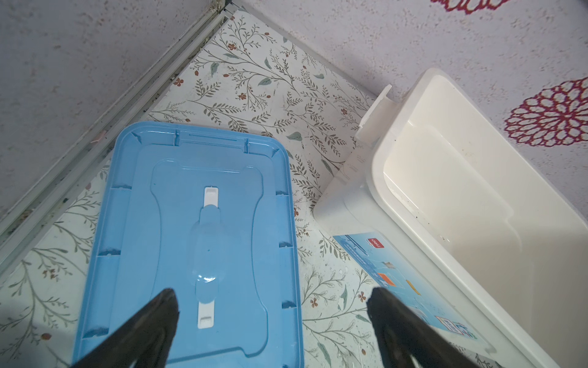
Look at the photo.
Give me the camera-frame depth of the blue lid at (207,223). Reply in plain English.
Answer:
I'd estimate 28.3 centimetres.
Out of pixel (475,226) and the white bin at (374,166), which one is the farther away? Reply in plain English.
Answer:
pixel (475,226)
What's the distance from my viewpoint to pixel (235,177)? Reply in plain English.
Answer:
Close to 31.7 centimetres.
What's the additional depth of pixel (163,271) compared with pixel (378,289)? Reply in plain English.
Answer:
Estimated 16.5 centimetres.
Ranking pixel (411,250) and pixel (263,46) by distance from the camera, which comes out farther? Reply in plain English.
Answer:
Pixel (263,46) is farther.
